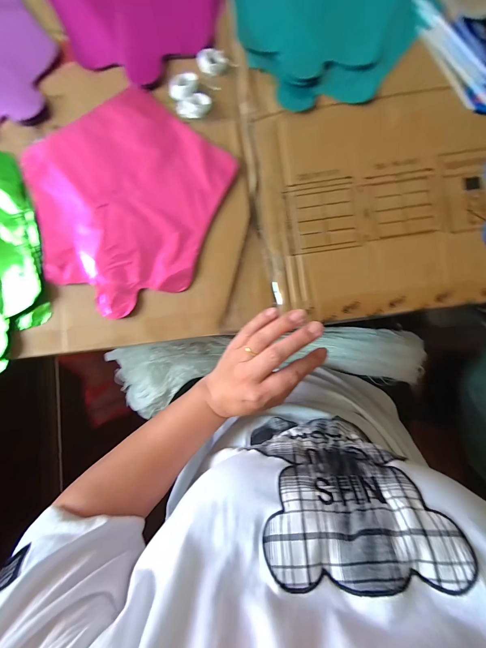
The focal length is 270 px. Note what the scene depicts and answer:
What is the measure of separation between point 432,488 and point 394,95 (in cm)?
39.4

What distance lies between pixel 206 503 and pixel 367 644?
0.103 meters

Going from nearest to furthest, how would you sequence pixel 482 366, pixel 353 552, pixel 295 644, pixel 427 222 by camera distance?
1. pixel 295 644
2. pixel 353 552
3. pixel 427 222
4. pixel 482 366

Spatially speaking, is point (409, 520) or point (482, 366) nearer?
point (409, 520)

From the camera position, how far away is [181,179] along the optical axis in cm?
31.2

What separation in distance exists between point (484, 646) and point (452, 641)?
1.5 cm

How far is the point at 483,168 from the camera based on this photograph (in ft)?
0.998

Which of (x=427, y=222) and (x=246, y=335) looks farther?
(x=427, y=222)

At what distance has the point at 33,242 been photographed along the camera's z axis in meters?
0.317

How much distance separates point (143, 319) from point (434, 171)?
370 mm

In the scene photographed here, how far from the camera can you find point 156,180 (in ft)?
1.033

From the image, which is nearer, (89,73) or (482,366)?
(89,73)

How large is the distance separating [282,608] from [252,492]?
0.058 m

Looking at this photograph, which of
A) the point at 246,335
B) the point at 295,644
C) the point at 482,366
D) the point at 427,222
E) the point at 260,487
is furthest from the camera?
the point at 482,366

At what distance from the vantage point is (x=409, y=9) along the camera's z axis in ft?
1.049

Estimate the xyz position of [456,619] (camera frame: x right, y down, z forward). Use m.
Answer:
(0.105, 0.144, 0.132)

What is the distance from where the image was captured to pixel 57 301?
1.036 ft

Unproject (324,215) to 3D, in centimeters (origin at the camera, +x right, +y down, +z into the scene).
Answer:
(9.3, -12.4, 30.8)

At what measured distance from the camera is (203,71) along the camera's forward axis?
0.317 metres

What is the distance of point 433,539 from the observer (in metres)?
0.153

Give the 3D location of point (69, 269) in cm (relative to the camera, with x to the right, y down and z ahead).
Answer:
(-19.9, -6.3, 31.1)

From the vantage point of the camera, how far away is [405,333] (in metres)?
0.514

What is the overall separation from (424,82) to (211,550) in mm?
489
